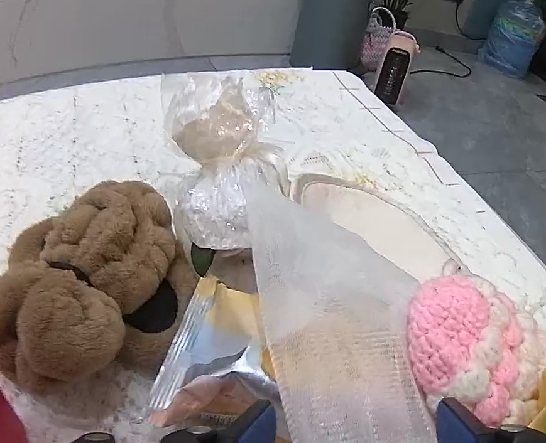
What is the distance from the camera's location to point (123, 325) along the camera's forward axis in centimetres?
19.4

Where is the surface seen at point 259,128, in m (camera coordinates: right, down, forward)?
(-0.008, -0.053, 0.266)

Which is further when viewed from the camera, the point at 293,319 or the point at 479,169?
the point at 479,169

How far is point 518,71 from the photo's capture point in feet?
7.003

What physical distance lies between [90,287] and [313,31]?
1.511 m

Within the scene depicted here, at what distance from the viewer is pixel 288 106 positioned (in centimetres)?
44.6

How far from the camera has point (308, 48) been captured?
61.72 inches

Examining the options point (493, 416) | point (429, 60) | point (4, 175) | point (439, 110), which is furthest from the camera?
point (429, 60)

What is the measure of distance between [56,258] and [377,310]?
147 mm

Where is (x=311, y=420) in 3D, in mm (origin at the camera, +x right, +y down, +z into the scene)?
(12, 64, 142)

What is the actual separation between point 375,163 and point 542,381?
25.6 cm

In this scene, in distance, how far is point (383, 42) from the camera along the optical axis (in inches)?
62.85

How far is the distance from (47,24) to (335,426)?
62.13 inches

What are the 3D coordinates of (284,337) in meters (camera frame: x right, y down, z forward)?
(0.004, 0.042, 0.165)

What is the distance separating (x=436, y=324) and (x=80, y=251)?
6.35 inches

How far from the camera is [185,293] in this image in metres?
0.231

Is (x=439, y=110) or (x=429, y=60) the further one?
(x=429, y=60)

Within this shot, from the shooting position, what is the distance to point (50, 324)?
0.558ft

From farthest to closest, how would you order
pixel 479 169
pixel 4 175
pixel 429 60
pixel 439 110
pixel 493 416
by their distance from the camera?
pixel 429 60, pixel 439 110, pixel 479 169, pixel 4 175, pixel 493 416

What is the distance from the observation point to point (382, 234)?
30.8 cm

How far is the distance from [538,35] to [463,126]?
107.6 cm

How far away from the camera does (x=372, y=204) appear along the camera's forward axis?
13.19 inches

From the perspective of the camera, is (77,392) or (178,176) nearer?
(77,392)
